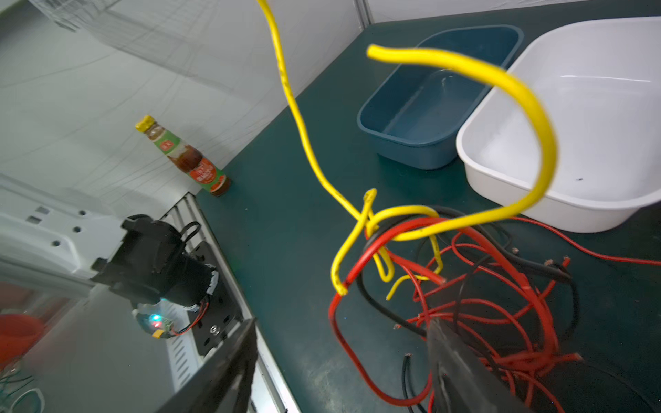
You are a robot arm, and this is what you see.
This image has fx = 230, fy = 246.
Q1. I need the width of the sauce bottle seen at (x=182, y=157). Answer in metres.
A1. about 0.049 m

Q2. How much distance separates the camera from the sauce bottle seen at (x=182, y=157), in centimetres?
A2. about 46.6 cm

